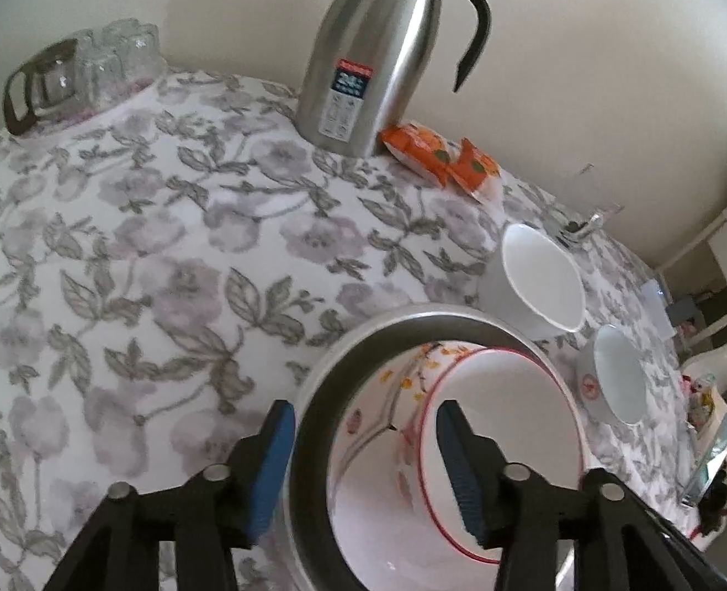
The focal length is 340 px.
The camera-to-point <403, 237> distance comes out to 33.2 cm.
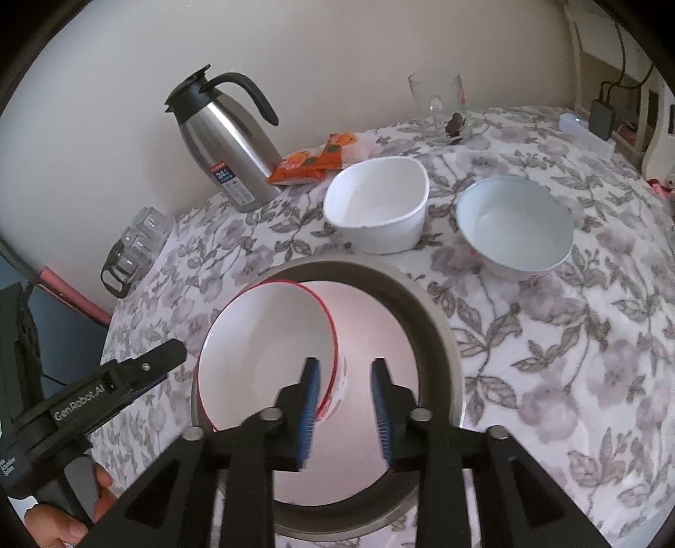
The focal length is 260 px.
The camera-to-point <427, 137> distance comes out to 34.3 cm.
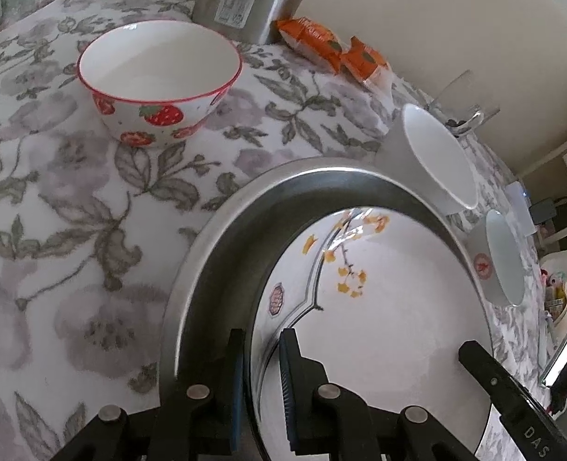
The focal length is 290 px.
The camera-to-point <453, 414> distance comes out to 14.8 cm.
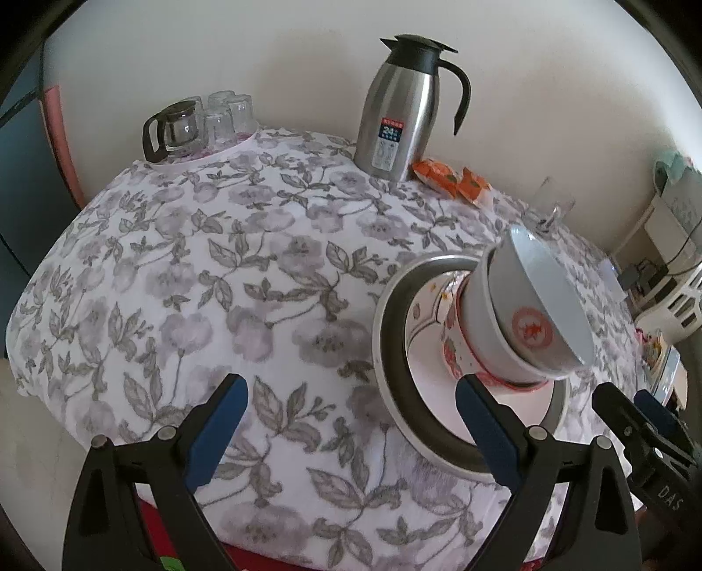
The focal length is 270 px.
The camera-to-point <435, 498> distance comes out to 19.4 cm.
